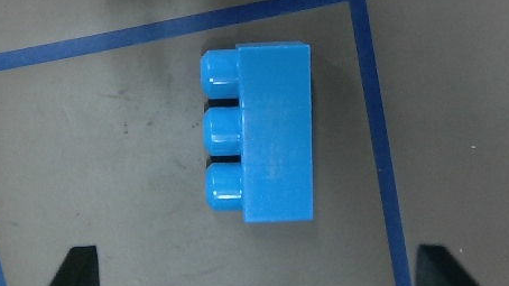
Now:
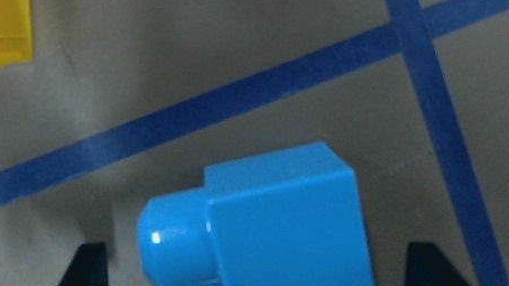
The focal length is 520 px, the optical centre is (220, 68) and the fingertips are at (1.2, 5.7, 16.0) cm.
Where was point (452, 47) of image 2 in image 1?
[375, 3]
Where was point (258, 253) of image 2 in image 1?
[259, 79]
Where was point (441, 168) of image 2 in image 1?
[359, 67]
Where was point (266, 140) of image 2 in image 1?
[270, 35]
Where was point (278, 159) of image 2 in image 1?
[275, 42]
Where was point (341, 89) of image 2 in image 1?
[313, 15]
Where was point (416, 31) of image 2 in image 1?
out of view
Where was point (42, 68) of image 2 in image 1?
out of view
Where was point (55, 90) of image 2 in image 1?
out of view
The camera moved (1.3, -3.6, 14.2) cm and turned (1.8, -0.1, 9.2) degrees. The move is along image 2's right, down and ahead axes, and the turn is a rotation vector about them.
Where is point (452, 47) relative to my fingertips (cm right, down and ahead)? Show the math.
Same point in image 1: (375, 3)
Lens distortion: small
With the camera's turn undone = (375, 3) rotated by (-1.8, 0.1, -9.2) degrees = (364, -4)
Disparity in x = 364 - 452 = -88 px
Pixels from centre = 364 - 220 = 144 px
Depth = (focal length * move right - pixels from centre * move ahead) / disparity = (520 * 1.3 - 144 * 14.2) / (-88) = (676 - 2044.8) / (-88) = -1368.8 / (-88) = 15.6 cm
Right of the camera = (x - centre x) * depth / focal length = (452 - 220) * 15.6 / 520 = 7.0 cm
Down from the camera = (y - centre y) * depth / focal length = (47 - 68) * 15.6 / 520 = -0.6 cm
From the fingertips = (right, down, depth) - fingertips = (7.0, -0.6, 15.6) - (1.2, 5.7, 16.0) = (5.8, -6.3, -0.4) cm
Is that point where the fingertips would close? no
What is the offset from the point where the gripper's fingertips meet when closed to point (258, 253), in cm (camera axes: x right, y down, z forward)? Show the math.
Same point in image 1: (259, 79)
Lens distortion: small
With the camera's turn undone = (259, 79) rotated by (-1.8, 0.1, -9.2) degrees = (263, 89)
Disparity in y = 89 - 253 = -164 px
Pixels from centre = 89 - 68 = 21 px
Depth = (focal length * move down - pixels from centre * move ahead) / disparity = (520 * (-3.6) - 21 * 14.2) / (-164) = (-1872 - 298.2) / (-164) = -2170.2 / (-164) = 13.2 cm
Right of the camera = (x - centre x) * depth / focal length = (258 - 220) * 13.2 / 520 = 1.0 cm
Down from the camera = (y - centre y) * depth / focal length = (253 - 68) * 13.2 / 520 = 4.7 cm
From the fingertips = (right, down, depth) - fingertips = (1.0, 4.7, 13.2) - (1.2, 5.7, 16.0) = (-0.2, -1.0, -2.8) cm
Is that point where the fingertips would close? maybe
